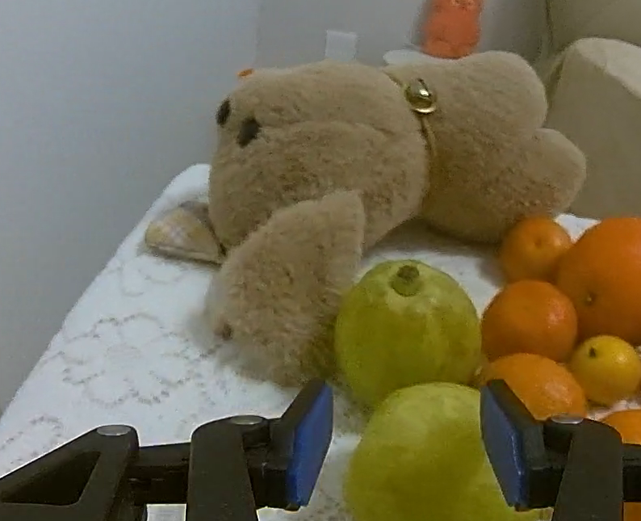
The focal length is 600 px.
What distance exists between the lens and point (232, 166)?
294 mm

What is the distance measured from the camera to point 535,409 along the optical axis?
0.21 meters

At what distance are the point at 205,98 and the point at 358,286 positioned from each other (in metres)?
1.14

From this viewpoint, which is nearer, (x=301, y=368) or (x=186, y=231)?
(x=301, y=368)

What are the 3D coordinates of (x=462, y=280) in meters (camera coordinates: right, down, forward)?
(0.082, 0.012, 0.341)

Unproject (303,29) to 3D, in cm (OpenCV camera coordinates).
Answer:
(-5.7, -63.6, 159.0)

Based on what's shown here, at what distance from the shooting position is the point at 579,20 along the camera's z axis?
1.28 metres

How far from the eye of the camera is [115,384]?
0.796 ft

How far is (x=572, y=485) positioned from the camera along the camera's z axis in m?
0.08

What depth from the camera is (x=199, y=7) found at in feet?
3.53

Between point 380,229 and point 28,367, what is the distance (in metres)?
0.54

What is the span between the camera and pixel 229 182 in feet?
0.97

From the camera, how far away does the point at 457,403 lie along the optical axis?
0.17m

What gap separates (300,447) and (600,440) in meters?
0.05

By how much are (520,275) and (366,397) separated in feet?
0.48

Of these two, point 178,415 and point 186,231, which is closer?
point 178,415

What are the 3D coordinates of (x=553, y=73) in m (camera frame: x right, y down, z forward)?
(0.564, -0.462, 1.356)

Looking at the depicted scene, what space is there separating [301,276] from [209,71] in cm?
110.4

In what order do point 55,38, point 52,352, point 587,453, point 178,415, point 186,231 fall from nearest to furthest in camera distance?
point 587,453 → point 178,415 → point 52,352 → point 186,231 → point 55,38

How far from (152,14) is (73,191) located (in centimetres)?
31.8

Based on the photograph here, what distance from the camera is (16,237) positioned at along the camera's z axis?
59.6cm

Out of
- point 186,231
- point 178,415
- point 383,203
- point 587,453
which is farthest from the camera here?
point 186,231

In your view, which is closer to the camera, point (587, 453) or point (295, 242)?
point (587, 453)
